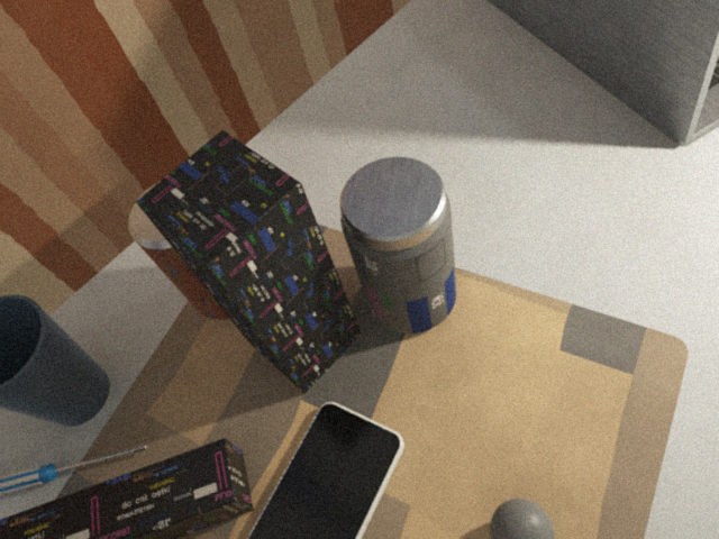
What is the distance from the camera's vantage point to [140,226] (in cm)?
42.5

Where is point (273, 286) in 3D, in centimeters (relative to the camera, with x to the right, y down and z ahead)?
(-5.2, 1.0, 35.4)

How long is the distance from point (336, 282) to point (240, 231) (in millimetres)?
113

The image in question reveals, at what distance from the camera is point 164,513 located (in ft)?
1.31

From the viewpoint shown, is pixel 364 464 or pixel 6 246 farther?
pixel 6 246

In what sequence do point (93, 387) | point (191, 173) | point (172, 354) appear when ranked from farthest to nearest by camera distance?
1. point (172, 354)
2. point (93, 387)
3. point (191, 173)

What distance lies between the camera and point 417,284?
0.41 metres

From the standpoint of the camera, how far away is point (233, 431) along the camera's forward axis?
1.513 ft

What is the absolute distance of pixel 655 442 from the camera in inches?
15.91

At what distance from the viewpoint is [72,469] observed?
1.536 feet

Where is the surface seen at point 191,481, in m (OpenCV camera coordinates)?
(-0.116, 0.147, 0.407)

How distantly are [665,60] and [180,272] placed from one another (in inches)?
16.55

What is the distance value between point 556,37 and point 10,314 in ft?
1.83

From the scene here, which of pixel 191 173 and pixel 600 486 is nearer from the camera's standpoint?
pixel 191 173

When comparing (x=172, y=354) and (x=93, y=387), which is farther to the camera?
(x=172, y=354)

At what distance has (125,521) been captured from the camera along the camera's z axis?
1.314ft

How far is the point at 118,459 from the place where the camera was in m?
0.47

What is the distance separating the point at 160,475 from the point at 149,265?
0.718ft

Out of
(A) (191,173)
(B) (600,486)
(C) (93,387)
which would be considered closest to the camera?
(A) (191,173)

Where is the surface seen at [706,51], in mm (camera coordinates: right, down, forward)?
(255, -160, 432)

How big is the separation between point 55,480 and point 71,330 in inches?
5.29

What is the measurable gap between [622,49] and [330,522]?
1.502 ft

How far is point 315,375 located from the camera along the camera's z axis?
462 millimetres
